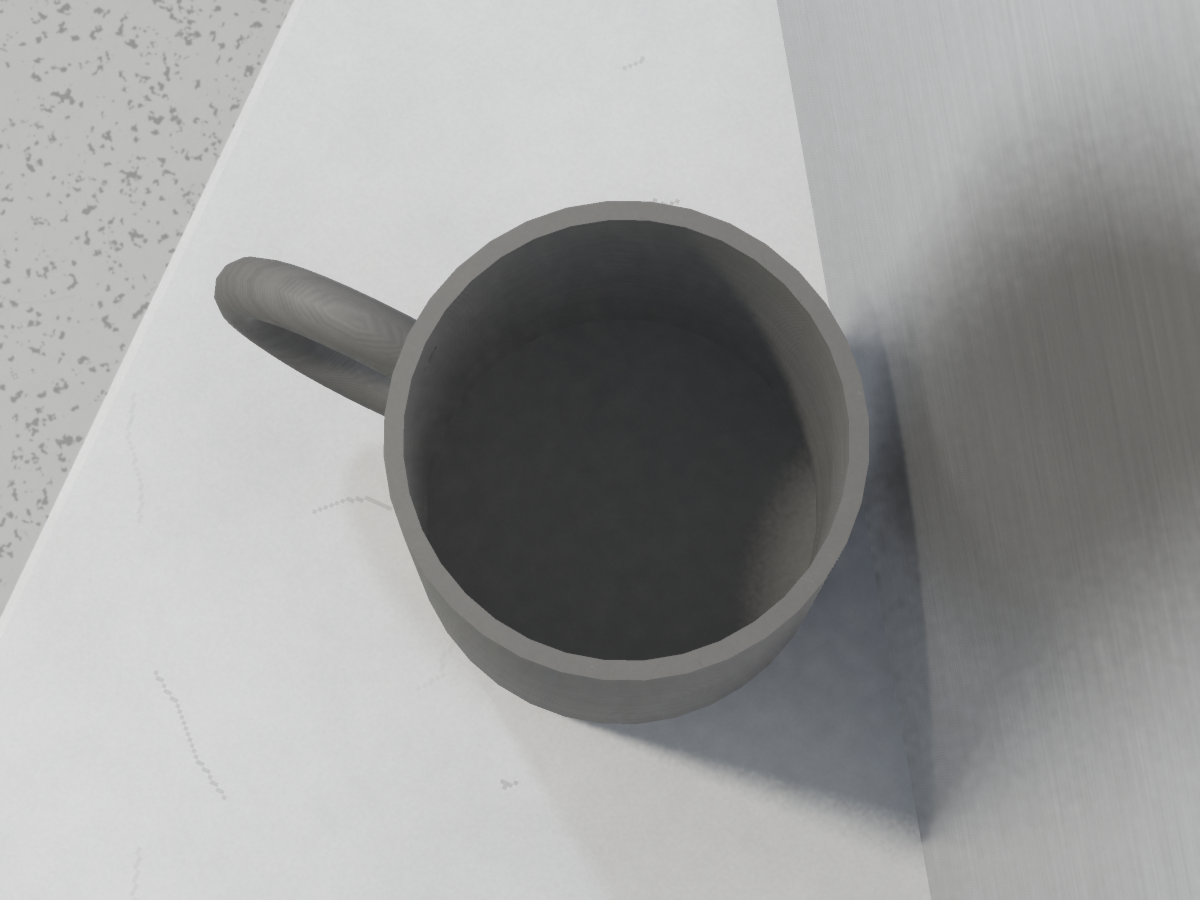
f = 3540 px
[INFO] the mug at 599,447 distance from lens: 61.8 cm
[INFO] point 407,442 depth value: 54.9 cm
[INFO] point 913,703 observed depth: 58.9 cm
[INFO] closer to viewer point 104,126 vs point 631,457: point 631,457
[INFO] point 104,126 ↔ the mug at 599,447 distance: 67.1 cm
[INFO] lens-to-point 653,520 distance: 61.6 cm
